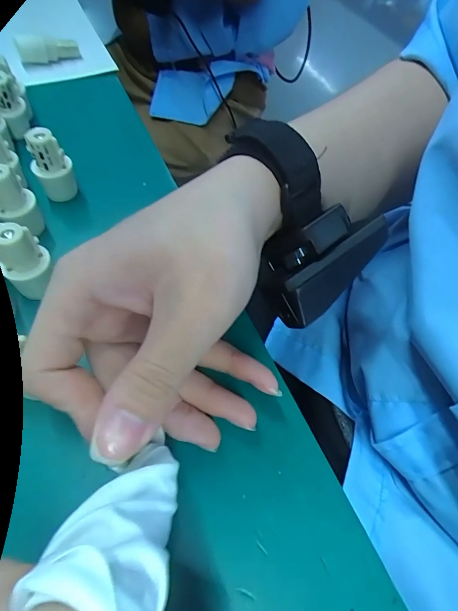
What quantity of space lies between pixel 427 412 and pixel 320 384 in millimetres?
85

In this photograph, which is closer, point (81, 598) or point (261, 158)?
point (81, 598)

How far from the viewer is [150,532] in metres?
0.10

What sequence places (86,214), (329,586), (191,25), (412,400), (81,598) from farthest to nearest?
(191,25), (86,214), (412,400), (329,586), (81,598)

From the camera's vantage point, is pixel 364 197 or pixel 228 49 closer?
pixel 364 197

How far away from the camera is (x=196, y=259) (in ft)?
0.43

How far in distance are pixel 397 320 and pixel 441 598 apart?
16.6cm

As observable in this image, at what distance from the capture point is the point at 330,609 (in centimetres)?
13.7

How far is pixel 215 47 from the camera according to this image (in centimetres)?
55.2

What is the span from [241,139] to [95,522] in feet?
0.52

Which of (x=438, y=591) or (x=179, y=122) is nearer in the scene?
(x=438, y=591)

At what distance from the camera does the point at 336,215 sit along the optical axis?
172 millimetres

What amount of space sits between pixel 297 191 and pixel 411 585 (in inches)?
9.52

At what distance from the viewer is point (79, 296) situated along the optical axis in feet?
0.43

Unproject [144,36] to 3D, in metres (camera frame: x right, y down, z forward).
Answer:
(-0.147, -0.468, 0.615)

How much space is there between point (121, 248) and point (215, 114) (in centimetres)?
55.2

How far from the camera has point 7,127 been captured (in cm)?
25.8

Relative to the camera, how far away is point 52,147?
0.21 m

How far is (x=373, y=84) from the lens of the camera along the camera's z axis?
0.739ft

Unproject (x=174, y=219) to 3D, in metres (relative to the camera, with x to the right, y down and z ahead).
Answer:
(-0.021, -0.034, 0.139)

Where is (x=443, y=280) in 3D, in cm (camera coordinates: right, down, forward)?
(11.2, -1.3, 18.6)

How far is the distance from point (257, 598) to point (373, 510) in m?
0.13

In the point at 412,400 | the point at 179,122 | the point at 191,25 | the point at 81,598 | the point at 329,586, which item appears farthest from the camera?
the point at 179,122
